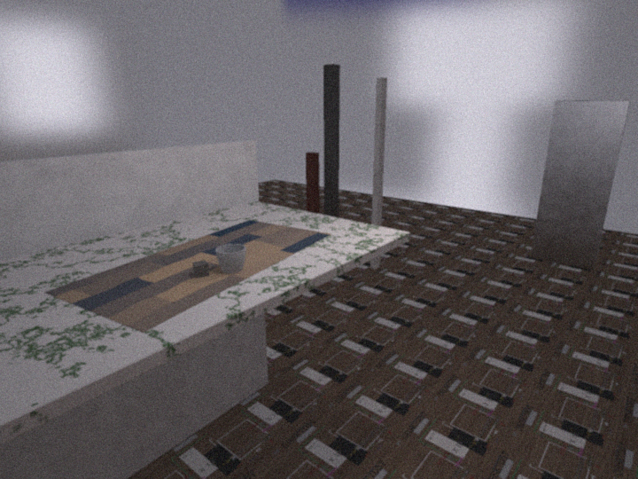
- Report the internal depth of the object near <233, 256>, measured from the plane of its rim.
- 51 mm
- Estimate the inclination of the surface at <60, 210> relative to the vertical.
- 0°
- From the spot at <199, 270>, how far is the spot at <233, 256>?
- 80 mm
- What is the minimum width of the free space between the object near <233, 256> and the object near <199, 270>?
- 24 mm
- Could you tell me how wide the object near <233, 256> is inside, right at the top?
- 63 mm
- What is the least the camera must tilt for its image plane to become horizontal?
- 72°
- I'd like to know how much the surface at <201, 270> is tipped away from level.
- 90°
